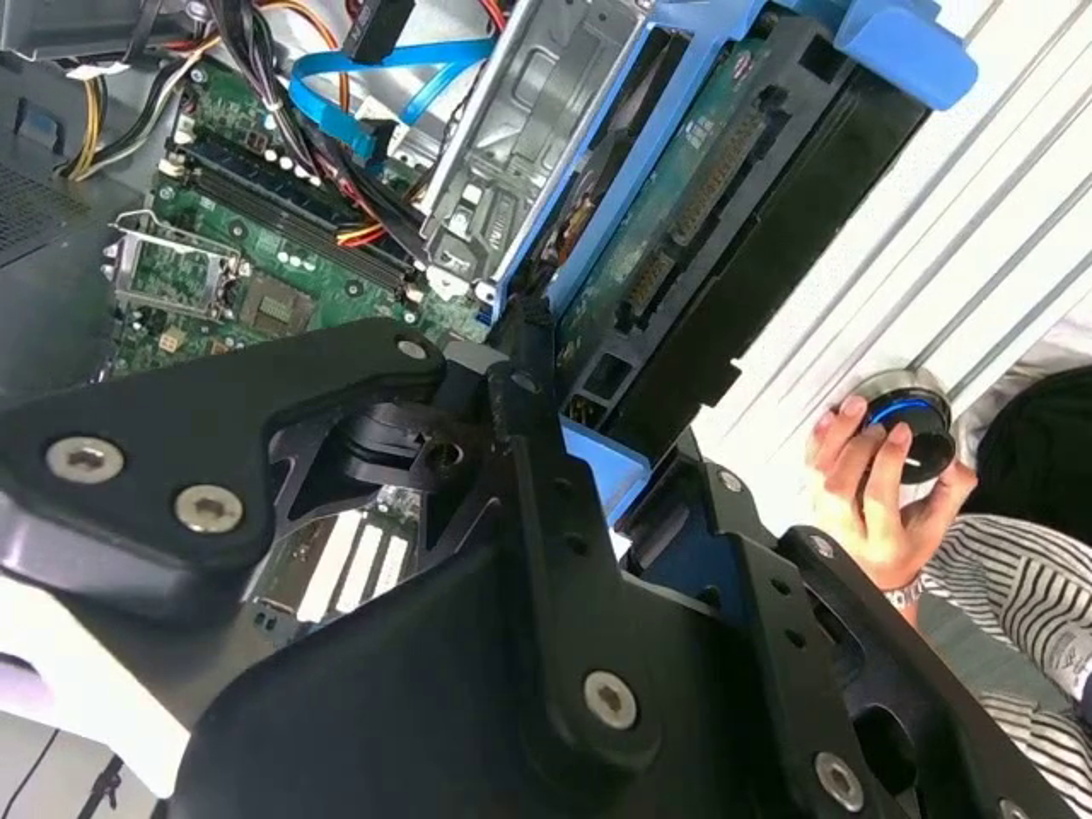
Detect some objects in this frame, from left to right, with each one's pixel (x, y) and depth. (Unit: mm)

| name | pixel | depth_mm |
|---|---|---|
| green motherboard | [210, 268] | 413 |
| metal wristwatch | [901, 598] | 488 |

